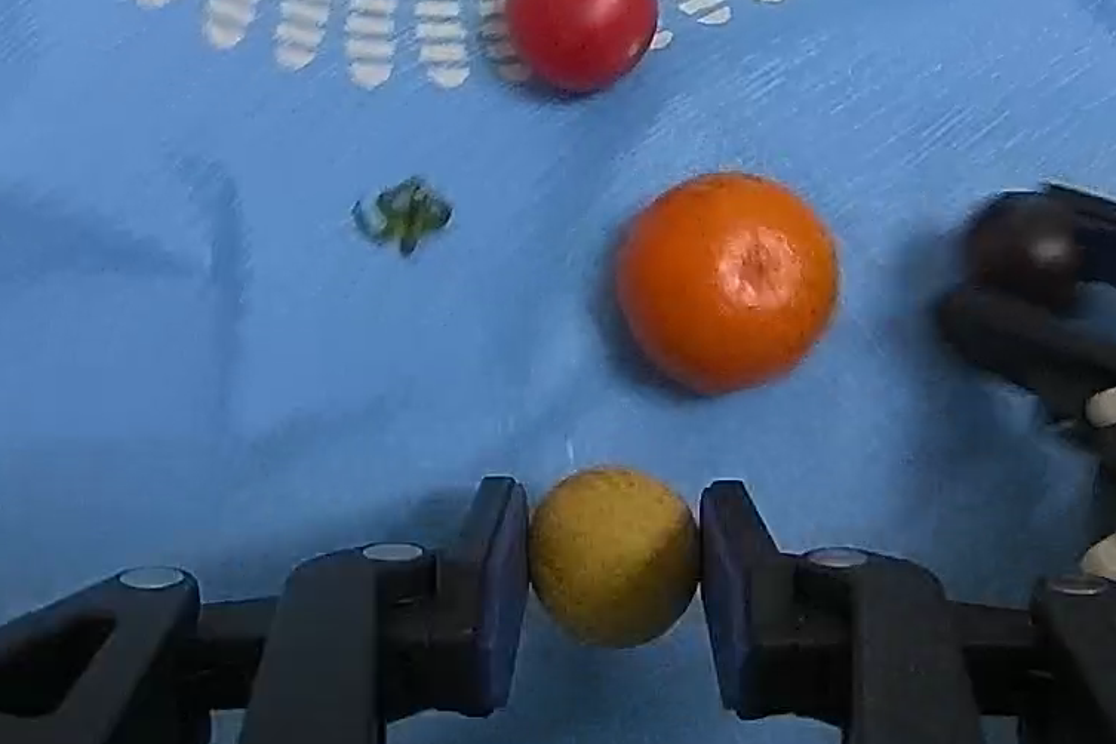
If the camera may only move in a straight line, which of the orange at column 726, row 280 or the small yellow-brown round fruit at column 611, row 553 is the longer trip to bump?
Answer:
the orange
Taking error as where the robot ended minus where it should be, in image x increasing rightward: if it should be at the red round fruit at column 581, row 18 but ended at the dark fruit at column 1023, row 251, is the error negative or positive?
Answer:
positive
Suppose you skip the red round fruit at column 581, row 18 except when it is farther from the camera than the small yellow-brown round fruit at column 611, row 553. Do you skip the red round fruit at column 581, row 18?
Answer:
no
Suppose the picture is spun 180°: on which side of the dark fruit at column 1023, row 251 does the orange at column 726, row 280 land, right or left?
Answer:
right
